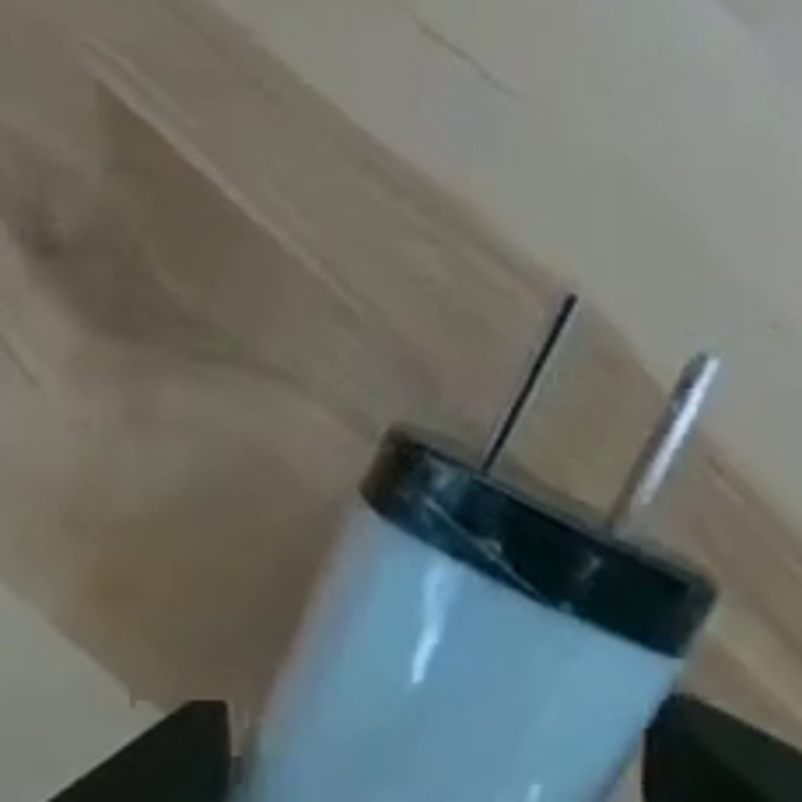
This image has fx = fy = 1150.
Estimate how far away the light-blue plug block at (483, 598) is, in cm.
9.0
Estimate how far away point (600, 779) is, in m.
0.093
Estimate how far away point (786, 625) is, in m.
0.126
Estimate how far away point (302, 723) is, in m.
0.092
